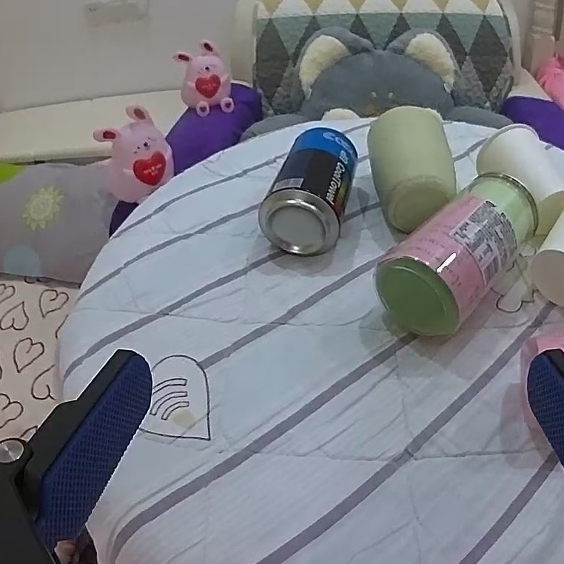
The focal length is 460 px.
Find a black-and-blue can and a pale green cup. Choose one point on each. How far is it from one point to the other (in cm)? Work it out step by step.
Black-and-blue can: at (310, 198), depth ≈ 33.1 cm
Pale green cup: at (414, 169), depth ≈ 36.0 cm
Difference across the image ≈ 8.5 cm
Depth difference = 36.0 - 33.1 = 2.9 cm
Straight-line distance = sqrt(difference across the image^2 + depth difference^2) = sqrt(8.5^2 + 2.9^2) = 9.0 cm
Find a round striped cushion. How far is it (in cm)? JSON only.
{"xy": [347, 439], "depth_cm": 23.3}
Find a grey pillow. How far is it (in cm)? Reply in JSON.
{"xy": [36, 217], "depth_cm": 90.9}
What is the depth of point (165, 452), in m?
0.221
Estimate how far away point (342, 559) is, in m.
0.176
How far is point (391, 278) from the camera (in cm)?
28.3
